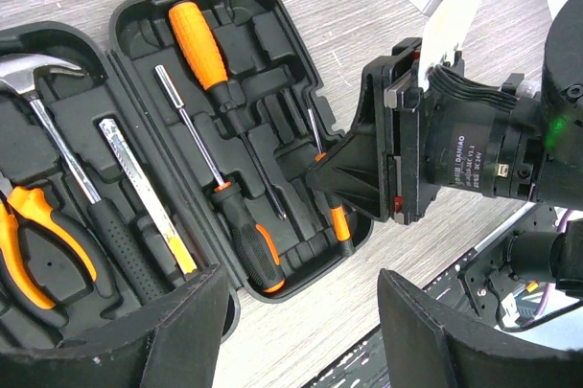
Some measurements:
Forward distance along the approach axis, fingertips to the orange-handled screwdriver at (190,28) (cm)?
21.7
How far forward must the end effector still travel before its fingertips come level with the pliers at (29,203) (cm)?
8.6
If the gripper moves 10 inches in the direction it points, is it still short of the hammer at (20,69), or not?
No.
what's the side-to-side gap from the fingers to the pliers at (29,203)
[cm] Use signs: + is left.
18.0
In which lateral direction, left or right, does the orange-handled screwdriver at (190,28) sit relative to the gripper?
left
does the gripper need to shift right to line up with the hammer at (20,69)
No.
